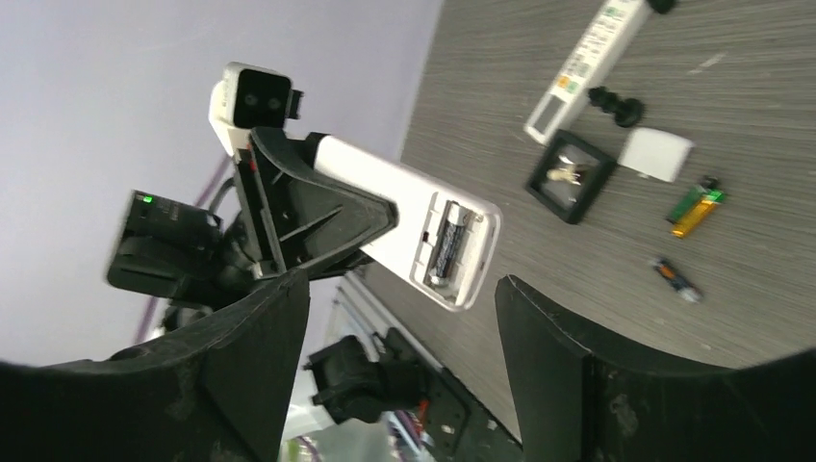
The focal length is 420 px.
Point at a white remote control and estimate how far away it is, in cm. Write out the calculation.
Position in the image: (607, 33)
Edges: (570, 56), (603, 79)
Size in the image = sqrt((603 - 570)**2 + (79 - 56)**2) = 40 px
Actual size ~ 3.9 cm
Depth = focal length * actual size / size in the image = 420 * 3.9 / 40 = 41.0 cm
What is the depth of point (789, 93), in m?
0.276
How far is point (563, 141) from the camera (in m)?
0.407
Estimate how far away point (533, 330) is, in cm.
10.2
